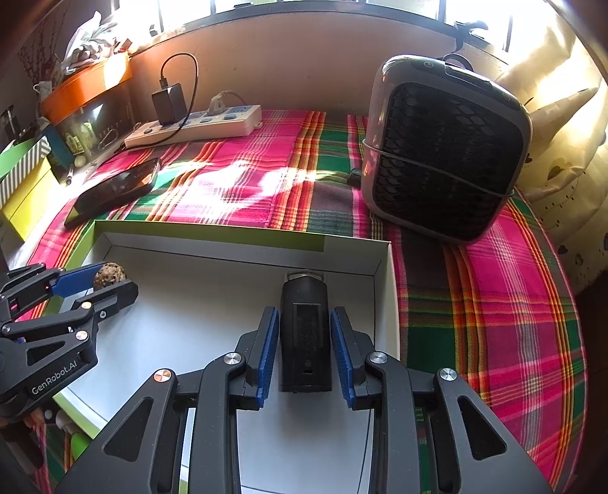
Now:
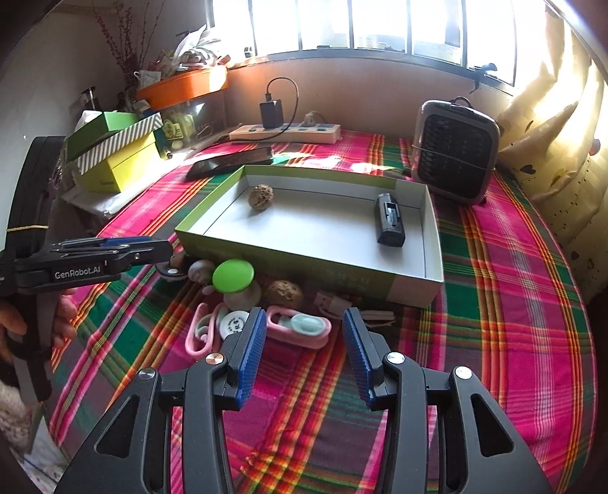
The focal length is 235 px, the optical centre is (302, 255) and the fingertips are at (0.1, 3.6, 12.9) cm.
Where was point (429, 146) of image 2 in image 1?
[398, 146]
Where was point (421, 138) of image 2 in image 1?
[382, 130]
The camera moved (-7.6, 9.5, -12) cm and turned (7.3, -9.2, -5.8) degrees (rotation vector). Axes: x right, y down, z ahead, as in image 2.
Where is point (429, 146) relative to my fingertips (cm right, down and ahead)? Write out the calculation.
Same point in image 1: (398, 146)
Lens distortion: too large to triangulate
Estimated depth ~ 24.4 cm
Right of the camera ~ 16.3 cm
Down from the camera ~ -13.9 cm
From the fingertips = (right, down, depth) - fingertips = (16.3, -13.9, 24.4) - (0.1, 3.6, 12.9) = (16.2, -17.5, 11.5) cm
Between the fingers? no
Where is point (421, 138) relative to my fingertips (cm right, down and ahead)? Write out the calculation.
Same point in image 1: (382, 130)
Lens distortion: too large to triangulate
Estimated depth ~ 24.7 cm
Right of the camera ~ 15.4 cm
Down from the camera ~ -15.1 cm
From the fingertips = (right, down, depth) - fingertips = (15.4, -15.1, 24.7) - (0.1, 3.6, 12.9) = (15.3, -18.7, 11.8) cm
Between the fingers? no
